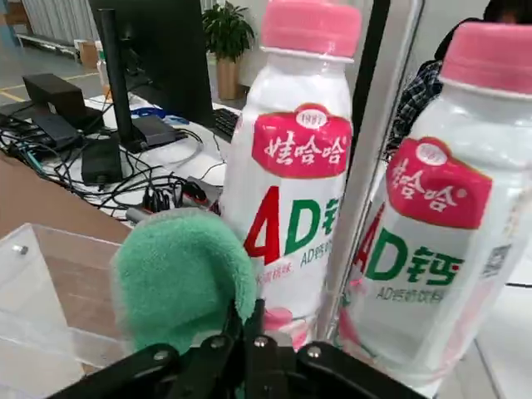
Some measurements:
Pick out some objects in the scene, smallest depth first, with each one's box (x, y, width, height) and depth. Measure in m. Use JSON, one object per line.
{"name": "white bottle", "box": [337, 23, 195, 373], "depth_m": 0.103}
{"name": "white bottle", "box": [220, 0, 141, 347], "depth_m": 0.133}
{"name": "clear acrylic box", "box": [0, 224, 128, 175], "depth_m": 0.204}
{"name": "black power adapter", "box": [81, 138, 42, 47], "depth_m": 0.740}
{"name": "black computer monitor", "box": [90, 0, 124, 152], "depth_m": 0.767}
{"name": "black box", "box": [22, 74, 65, 53], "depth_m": 0.867}
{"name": "black keyboard", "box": [214, 108, 25, 31], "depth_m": 1.035}

